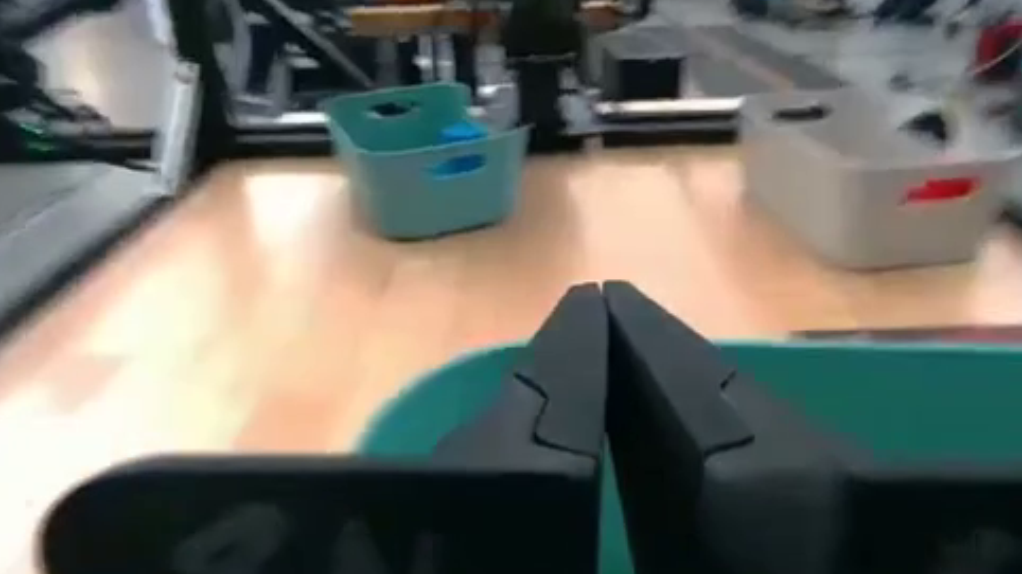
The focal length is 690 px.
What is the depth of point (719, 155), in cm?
70.4
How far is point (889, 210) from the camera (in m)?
0.465
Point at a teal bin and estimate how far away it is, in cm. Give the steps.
Position in the image: (433, 168)
Endpoints: (346, 173), (526, 143)
Apparent size = sqrt((526 - 346)**2 + (173 - 143)**2) = 182 px
Real size ~ 14.7 cm
Distance from the camera = focal length * real size / apparent size = 690 * 14.7 / 182 = 55.7 cm
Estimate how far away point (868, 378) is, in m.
0.189
